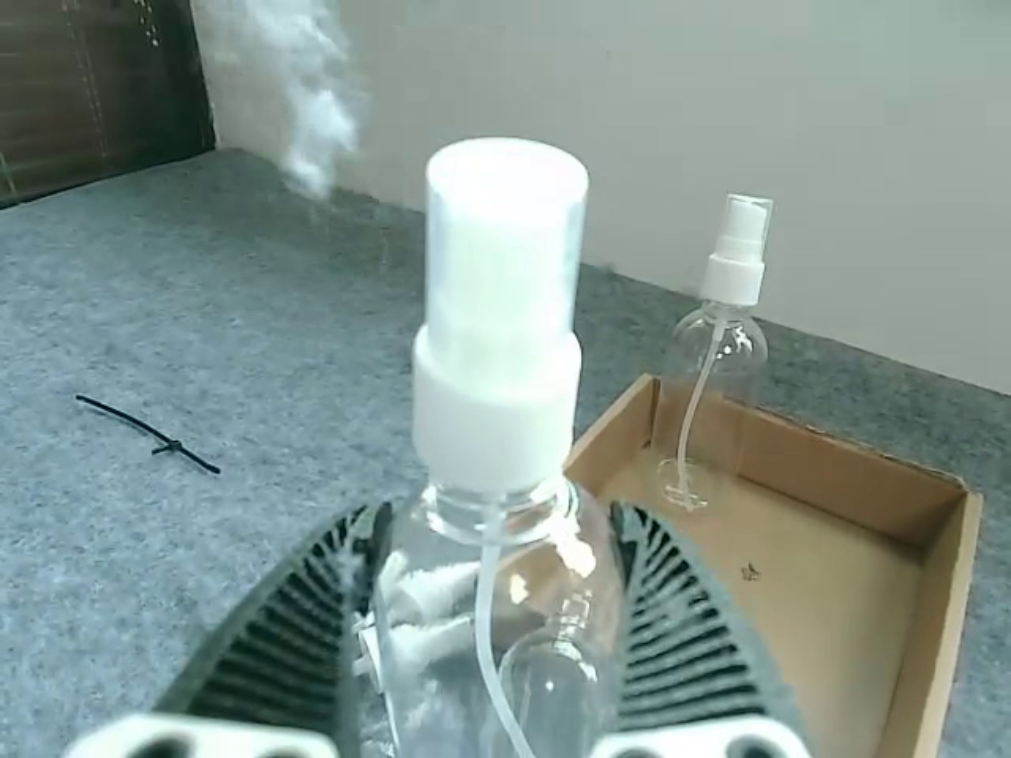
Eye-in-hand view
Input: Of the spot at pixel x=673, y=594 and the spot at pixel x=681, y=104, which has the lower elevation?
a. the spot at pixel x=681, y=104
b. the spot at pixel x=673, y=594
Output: a
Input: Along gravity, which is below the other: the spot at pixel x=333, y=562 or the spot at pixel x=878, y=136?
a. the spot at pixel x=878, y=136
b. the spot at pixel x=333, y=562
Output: a
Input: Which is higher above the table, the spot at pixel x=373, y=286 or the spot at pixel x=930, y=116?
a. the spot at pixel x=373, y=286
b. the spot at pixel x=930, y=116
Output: b
